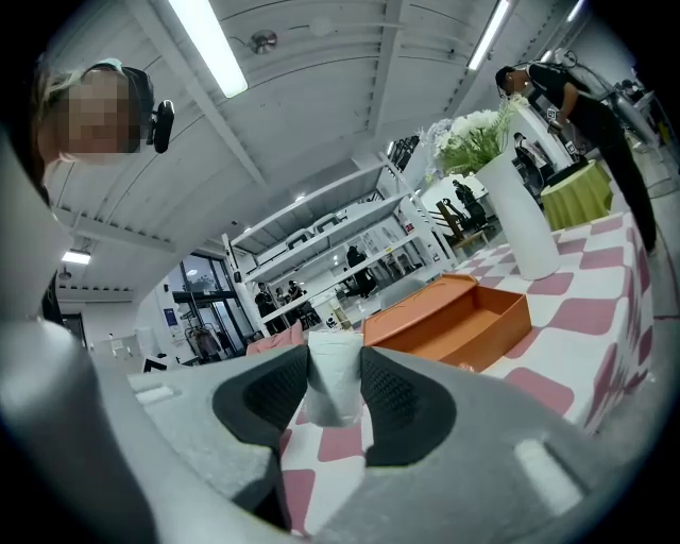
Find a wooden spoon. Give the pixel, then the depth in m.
The camera can't see the wooden spoon from here.
Can you see the box?
yes
